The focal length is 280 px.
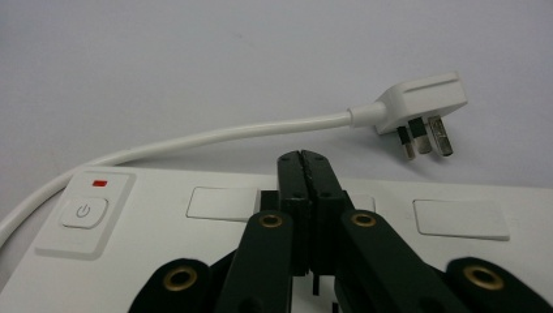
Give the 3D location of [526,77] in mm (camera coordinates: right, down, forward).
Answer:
(153, -48, 172)

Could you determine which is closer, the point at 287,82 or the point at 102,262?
the point at 102,262

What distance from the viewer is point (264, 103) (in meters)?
0.179

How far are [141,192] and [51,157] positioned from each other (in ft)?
0.313

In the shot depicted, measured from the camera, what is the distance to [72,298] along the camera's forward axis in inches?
3.84

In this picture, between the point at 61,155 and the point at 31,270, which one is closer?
the point at 31,270

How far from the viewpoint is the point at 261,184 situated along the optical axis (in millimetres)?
116

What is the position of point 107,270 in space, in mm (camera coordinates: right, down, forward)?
(-61, 42, 102)

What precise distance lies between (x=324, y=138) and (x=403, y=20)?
136 mm

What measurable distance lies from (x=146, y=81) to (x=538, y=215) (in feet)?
0.743

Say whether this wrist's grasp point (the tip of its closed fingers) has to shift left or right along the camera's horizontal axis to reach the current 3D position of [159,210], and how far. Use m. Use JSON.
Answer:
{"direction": "left", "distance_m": 0.056}

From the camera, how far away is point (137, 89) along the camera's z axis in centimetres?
20.0

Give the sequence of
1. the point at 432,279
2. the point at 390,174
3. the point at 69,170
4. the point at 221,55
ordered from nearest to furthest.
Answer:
the point at 432,279 < the point at 390,174 < the point at 69,170 < the point at 221,55

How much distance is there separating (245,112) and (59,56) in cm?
18.4

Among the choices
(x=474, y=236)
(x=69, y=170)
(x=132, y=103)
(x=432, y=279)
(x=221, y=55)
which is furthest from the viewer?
(x=221, y=55)

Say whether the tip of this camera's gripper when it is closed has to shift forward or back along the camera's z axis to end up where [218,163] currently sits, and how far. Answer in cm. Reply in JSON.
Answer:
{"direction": "forward", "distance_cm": 4.4}

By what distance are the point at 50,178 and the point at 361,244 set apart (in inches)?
7.04

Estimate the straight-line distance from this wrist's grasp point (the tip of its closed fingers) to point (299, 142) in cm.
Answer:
4.9

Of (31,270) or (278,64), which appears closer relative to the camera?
(31,270)

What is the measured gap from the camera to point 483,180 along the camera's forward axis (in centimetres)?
13.6

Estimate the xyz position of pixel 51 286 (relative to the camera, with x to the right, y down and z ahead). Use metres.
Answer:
(-0.080, 0.046, 0.101)

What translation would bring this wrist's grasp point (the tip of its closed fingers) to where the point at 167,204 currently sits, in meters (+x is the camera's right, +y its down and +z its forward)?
(-0.053, 0.013, 0.003)

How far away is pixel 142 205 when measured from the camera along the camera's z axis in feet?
0.381

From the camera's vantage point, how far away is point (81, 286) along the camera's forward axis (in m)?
0.100

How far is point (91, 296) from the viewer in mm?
97

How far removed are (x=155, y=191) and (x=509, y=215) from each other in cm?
13.6

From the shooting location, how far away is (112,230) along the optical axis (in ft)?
0.364
